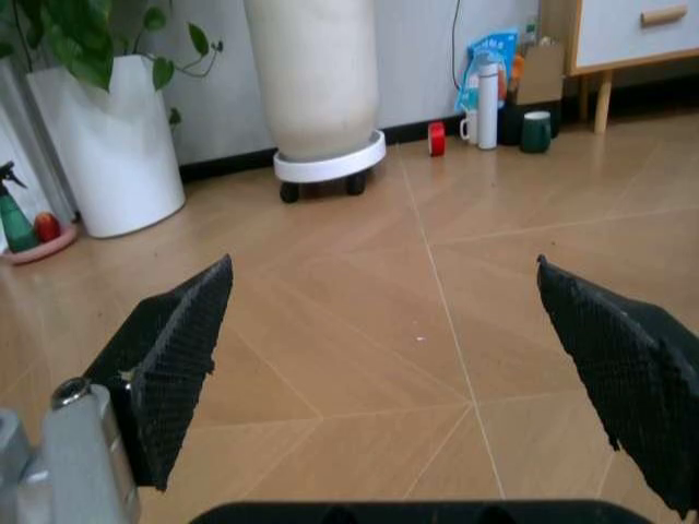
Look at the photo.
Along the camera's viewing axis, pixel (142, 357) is 7.6 centimetres out.
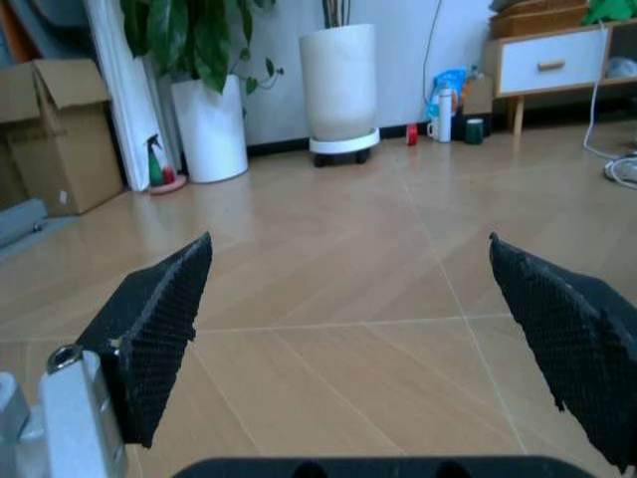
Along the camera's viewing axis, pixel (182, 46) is 147.0 centimetres out.
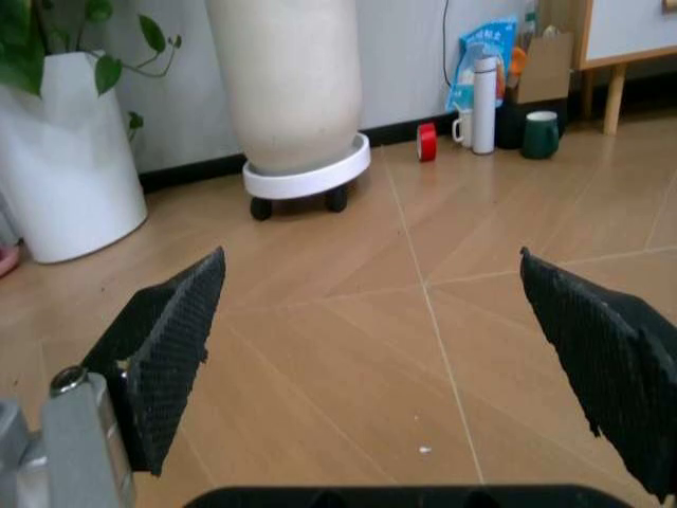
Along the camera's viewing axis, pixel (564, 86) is 102.7 centimetres out.
